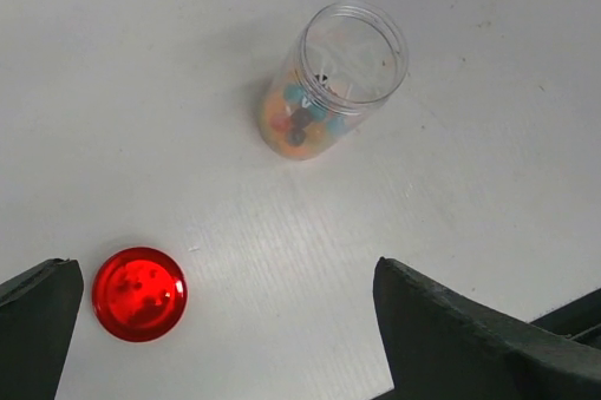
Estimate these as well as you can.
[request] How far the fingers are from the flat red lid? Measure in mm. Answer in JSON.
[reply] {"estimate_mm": 220}
